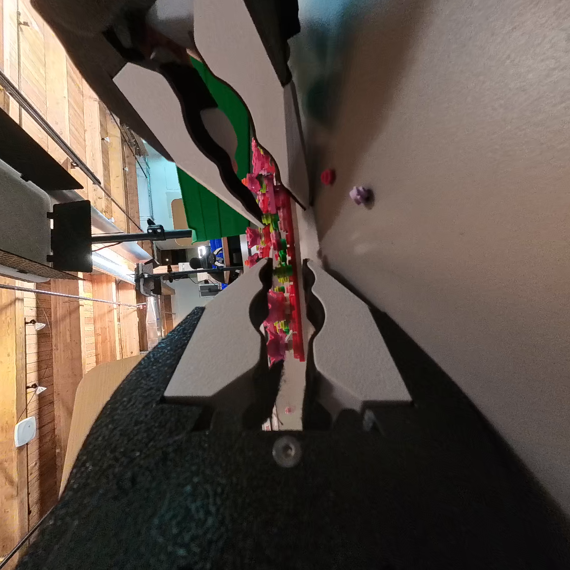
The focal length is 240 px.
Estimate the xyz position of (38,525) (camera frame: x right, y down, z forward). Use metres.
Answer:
(-2.747, 2.675, 2.662)

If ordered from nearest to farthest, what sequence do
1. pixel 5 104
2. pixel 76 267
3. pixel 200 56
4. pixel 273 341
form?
pixel 200 56 → pixel 273 341 → pixel 76 267 → pixel 5 104

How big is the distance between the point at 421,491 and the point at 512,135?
0.240 feet

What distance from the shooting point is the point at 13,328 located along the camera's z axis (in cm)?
265.6

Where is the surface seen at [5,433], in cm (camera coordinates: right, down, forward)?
(-293.1, 155.8, 250.8)

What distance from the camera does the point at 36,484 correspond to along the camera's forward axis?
3.114 m

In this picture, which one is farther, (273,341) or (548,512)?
(273,341)

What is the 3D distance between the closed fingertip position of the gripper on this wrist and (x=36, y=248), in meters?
0.613

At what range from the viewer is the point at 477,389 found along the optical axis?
0.204 feet

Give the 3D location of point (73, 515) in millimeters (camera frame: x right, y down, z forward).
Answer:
(-39, 42, 44)

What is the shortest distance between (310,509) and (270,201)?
14.4 cm

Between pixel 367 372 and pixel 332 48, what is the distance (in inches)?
5.61

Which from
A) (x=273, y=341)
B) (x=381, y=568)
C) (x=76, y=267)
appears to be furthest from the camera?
(x=76, y=267)

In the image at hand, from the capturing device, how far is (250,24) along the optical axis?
0.091 metres

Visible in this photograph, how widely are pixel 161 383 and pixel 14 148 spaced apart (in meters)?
0.621

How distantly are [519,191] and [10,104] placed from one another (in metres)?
5.395

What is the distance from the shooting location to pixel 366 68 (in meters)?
0.091

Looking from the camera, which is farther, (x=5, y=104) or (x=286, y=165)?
(x=5, y=104)

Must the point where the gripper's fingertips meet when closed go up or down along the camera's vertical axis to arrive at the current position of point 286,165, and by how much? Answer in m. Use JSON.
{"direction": "up", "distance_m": 0.048}

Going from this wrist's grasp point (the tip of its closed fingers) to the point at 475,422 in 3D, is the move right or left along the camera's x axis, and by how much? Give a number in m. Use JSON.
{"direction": "right", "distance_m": 0.046}

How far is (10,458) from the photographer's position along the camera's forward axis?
2.489 m

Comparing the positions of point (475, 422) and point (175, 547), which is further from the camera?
point (475, 422)

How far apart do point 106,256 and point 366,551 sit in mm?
5482

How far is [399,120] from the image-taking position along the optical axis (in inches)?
3.07

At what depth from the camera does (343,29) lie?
10.2 centimetres

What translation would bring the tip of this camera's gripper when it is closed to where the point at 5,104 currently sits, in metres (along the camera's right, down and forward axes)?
(-3.540, -2.265, 2.876)

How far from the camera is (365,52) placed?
0.090 metres
